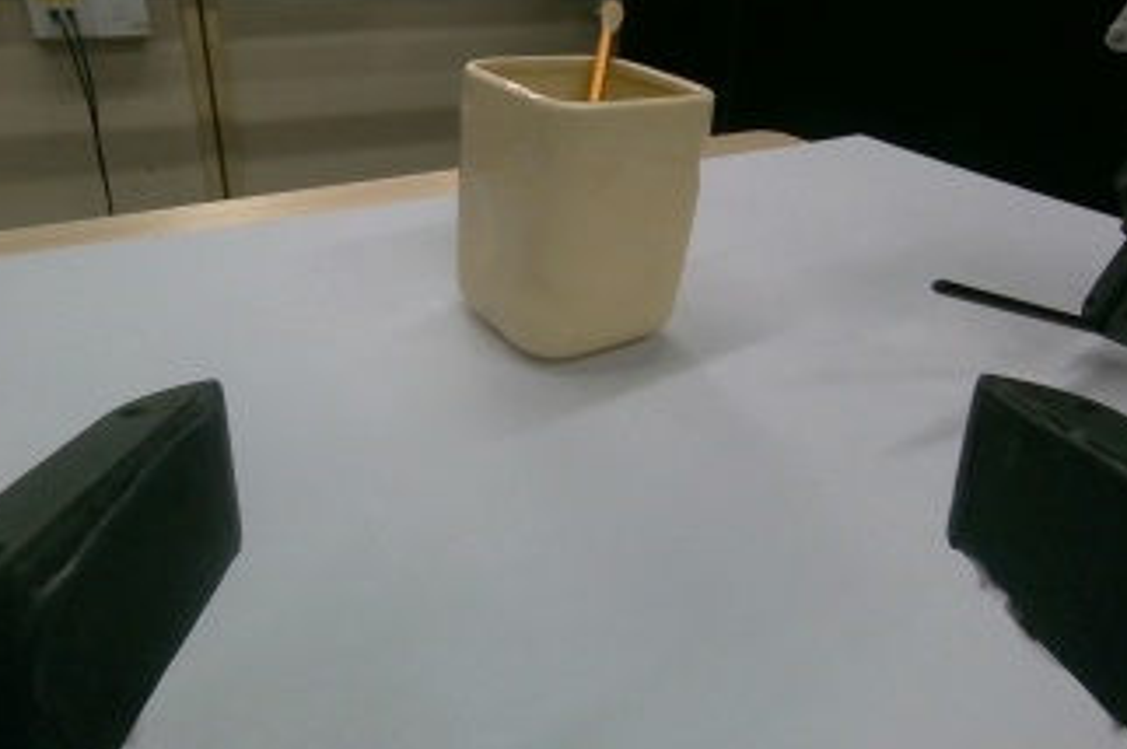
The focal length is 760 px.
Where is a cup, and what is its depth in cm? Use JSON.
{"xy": [575, 190], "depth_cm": 27.5}
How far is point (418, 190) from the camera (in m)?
0.54
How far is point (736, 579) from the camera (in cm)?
22.8
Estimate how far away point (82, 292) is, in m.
0.35
